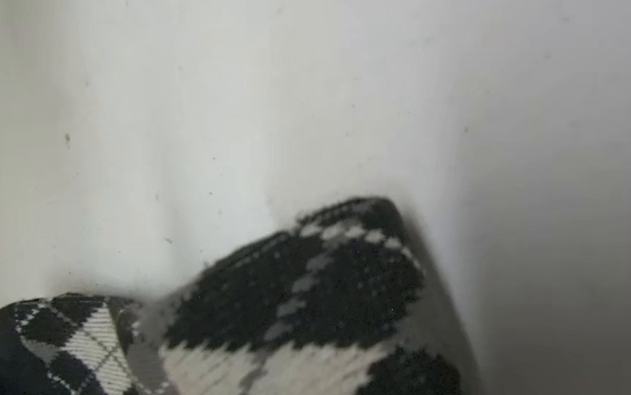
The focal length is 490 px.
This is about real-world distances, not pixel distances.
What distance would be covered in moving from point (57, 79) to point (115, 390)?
0.362 ft

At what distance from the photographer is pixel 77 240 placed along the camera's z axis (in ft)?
0.72

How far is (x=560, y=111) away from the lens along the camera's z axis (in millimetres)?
77

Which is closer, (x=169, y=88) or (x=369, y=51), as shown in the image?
(x=369, y=51)

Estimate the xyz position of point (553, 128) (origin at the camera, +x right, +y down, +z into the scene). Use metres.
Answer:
(0.041, -0.011, 0.078)

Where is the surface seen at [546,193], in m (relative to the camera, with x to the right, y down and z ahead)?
(0.041, -0.001, 0.080)

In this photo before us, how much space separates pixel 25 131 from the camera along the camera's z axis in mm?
240

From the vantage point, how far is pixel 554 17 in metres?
0.08

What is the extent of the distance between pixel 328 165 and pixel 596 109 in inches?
2.34

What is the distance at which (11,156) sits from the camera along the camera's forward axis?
10.10 inches

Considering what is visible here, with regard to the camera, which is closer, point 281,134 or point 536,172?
point 536,172

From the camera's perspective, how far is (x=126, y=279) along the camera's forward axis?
7.64 inches

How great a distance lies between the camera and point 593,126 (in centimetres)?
7.4

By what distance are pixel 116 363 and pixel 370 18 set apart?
14.9cm

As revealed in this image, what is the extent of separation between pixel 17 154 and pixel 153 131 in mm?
116

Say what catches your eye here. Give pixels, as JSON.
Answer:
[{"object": "sock", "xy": [315, 371]}]

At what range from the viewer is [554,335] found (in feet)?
0.27

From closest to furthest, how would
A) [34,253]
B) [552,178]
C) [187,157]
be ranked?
[552,178] < [187,157] < [34,253]
